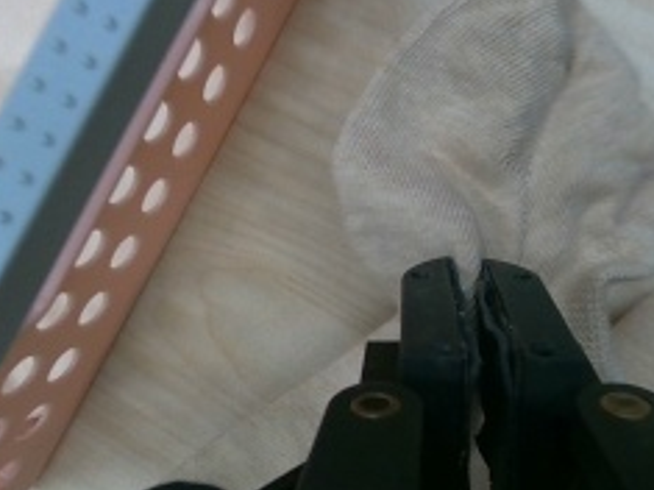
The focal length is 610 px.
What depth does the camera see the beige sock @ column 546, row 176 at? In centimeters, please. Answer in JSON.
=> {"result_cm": 12.8}
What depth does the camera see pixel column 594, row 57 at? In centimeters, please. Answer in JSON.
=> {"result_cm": 13.3}
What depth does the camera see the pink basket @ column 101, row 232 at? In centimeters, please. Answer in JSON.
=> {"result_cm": 13.5}
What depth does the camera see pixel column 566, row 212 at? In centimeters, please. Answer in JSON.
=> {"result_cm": 12.7}
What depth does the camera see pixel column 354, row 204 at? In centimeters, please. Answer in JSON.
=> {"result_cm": 13.9}
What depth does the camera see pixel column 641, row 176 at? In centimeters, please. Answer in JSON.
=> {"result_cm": 13.2}
